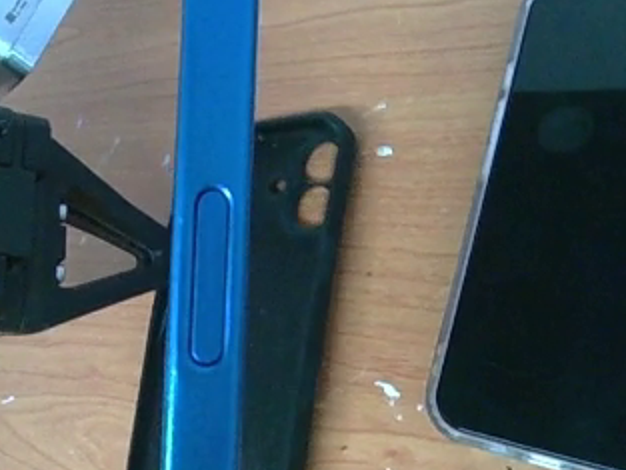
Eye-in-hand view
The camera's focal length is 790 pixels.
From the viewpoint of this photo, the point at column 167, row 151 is 34.2 centimeters away.
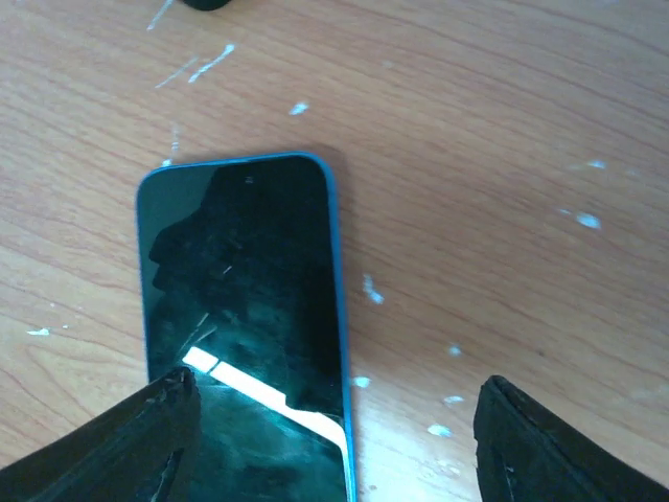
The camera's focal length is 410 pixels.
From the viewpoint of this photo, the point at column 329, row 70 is 14.3 centimeters away.
